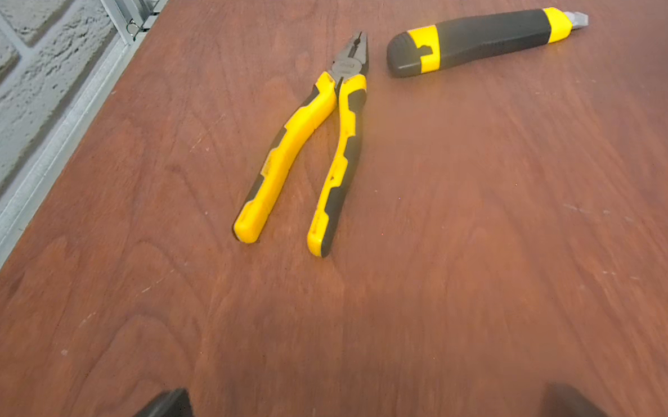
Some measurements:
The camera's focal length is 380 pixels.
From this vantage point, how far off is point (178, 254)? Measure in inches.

8.3 inches

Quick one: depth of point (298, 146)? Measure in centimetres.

22.9 centimetres

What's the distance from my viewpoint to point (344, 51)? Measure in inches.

10.5 inches

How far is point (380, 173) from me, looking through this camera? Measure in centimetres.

22.1 centimetres

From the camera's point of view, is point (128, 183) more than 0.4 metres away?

nope

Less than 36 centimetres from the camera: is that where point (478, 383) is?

yep

